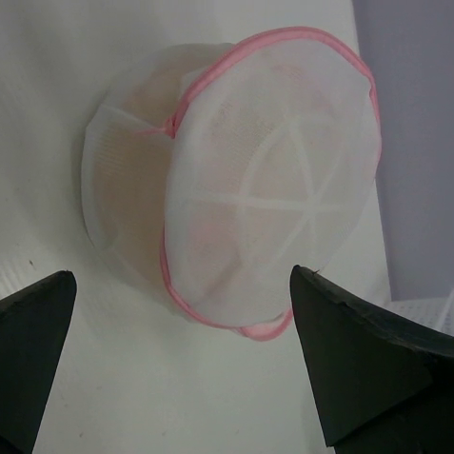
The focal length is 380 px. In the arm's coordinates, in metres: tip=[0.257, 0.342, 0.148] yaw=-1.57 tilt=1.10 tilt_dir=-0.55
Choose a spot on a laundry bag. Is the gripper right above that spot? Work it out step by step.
Laundry bag: at (232, 154)
Spot straight below the gripper: (47, 259)
Error right in the picture ≈ 0.027 m
Error up in the picture ≈ 0.051 m
Picture right, in the arm's axes = (cos(yaw), sin(yaw)) = (cos(-1.57), sin(-1.57)) = (0.001, -1.000)
Picture up, in the arm's axes = (-sin(yaw), cos(yaw)) = (1.000, 0.001)
Move = error right * picture right + error up * picture up = 0.027 * (0.001, -1.000) + 0.051 * (1.000, 0.001) = (0.051, -0.027) m
Target = tip + move = (0.257, 0.342) + (0.051, -0.027) = (0.308, 0.315) m
Distance to move = sqrt(0.051^2 + (-0.027)^2) = 0.058 m
Lined up (within 0.02 m)? 0.058 >= 0.02, so no
